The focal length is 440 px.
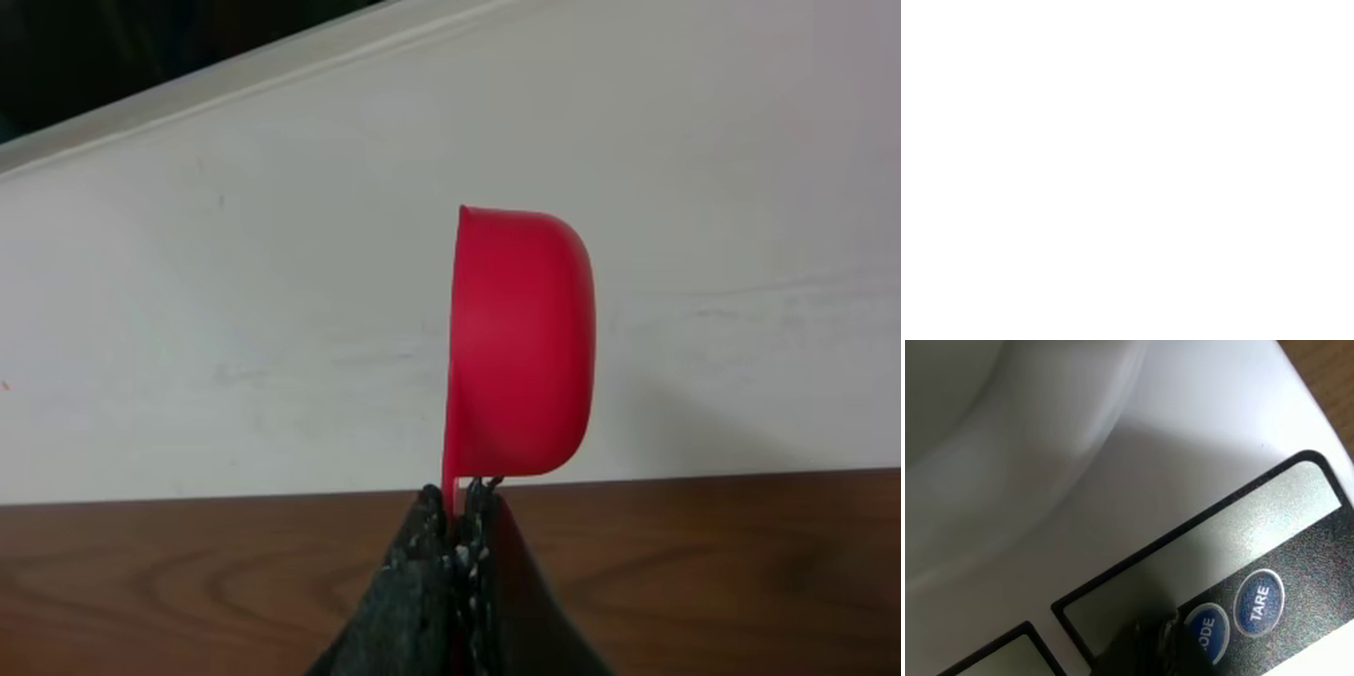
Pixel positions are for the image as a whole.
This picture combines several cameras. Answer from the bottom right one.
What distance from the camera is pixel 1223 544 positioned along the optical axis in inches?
3.74

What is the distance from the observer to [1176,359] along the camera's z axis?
9.4cm

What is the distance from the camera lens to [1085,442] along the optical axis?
9.4 cm

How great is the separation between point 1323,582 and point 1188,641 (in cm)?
3.6

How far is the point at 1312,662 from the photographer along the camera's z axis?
9.7 centimetres

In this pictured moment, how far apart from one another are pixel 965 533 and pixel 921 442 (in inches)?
0.90

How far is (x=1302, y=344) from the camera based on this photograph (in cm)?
11.4

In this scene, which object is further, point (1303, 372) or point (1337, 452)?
point (1303, 372)

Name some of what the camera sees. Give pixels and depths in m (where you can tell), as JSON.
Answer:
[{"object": "MODE button", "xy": [1206, 634]}, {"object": "TARE button", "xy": [1259, 601], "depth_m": 0.096}]

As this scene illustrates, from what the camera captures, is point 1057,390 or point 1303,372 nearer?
point 1057,390

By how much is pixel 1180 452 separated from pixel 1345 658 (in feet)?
0.198

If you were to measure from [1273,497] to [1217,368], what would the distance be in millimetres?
31

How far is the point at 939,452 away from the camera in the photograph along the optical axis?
9.7cm

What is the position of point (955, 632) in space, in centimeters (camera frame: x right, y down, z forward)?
(-3.8, 2.7, 9.8)

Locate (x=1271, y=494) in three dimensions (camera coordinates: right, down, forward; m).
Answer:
(0.031, -0.003, 0.094)

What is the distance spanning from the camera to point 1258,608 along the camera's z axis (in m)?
0.096

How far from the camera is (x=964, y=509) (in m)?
0.094
